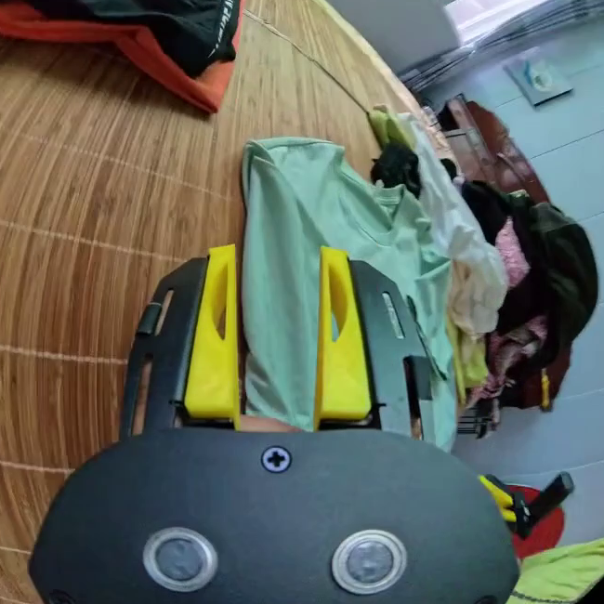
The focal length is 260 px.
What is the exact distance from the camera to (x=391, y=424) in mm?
66

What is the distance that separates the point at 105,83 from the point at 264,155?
0.466 feet

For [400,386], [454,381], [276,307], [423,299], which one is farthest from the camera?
[454,381]

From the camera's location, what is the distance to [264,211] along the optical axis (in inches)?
7.55

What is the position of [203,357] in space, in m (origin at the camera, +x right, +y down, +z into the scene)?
(-0.029, 0.017, 0.074)

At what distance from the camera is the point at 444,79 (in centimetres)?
151.6

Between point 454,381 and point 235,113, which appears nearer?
point 235,113

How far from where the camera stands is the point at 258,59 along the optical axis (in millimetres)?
235

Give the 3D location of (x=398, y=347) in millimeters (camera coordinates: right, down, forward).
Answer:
(31, 15, 83)

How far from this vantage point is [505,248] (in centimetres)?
61.8

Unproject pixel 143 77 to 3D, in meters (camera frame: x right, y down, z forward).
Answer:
(-0.122, -0.171, 0.129)

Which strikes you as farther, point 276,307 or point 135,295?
point 276,307

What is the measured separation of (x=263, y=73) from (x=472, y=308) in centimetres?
66.3

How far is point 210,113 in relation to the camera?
0.578 ft

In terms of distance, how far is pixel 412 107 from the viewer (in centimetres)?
105.3

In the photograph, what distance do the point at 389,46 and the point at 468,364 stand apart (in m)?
2.17

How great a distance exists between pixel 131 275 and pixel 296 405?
14.6 centimetres

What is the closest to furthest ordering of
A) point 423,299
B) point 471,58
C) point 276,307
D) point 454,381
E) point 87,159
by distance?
point 87,159, point 276,307, point 423,299, point 454,381, point 471,58

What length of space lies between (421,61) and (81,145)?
2508 mm

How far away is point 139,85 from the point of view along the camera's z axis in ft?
0.42

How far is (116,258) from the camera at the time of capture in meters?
0.12

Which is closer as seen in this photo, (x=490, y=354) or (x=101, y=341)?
(x=101, y=341)

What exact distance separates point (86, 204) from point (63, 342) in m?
0.08
